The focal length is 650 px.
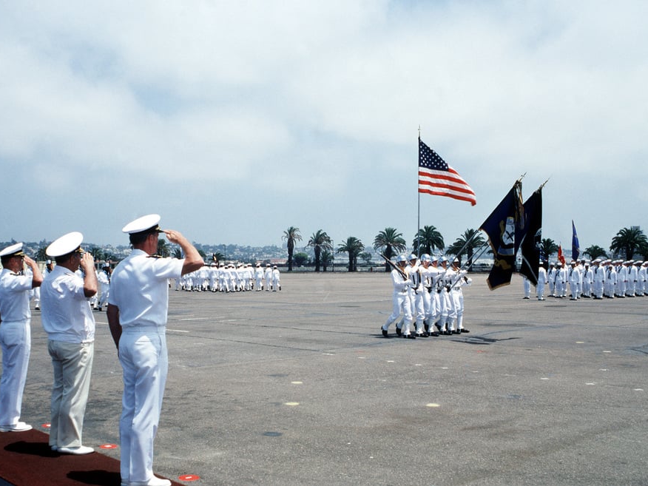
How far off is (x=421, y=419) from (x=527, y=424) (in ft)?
3.74

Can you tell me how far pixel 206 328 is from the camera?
17472 millimetres

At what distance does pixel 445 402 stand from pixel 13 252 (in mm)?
5474

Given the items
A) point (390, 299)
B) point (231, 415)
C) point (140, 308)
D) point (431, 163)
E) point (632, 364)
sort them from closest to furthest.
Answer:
point (140, 308), point (231, 415), point (632, 364), point (431, 163), point (390, 299)

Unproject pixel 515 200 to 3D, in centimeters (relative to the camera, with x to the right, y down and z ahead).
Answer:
(452, -101, 1540)

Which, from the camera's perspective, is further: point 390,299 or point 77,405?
point 390,299

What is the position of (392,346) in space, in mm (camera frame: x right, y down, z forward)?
(1446, 2192, 13773)

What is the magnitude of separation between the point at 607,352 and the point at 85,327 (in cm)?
1045

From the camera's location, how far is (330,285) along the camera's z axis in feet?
168

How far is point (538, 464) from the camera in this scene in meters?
5.69

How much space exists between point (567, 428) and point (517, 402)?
1.27m

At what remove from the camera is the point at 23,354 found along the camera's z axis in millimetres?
6791

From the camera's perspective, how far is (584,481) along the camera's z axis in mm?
5241

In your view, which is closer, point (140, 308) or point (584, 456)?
point (140, 308)

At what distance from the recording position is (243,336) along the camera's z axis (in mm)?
15497

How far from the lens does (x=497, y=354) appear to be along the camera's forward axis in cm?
1254

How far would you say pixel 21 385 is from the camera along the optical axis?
264 inches

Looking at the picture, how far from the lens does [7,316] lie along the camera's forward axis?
6.88 meters

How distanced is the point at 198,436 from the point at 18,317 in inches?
91.2

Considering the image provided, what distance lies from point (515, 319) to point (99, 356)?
13072mm

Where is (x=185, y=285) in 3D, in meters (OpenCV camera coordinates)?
(-10.06, 3.12, 46.94)

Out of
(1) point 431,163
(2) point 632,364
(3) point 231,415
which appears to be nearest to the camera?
(3) point 231,415

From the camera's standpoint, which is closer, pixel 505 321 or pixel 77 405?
pixel 77 405
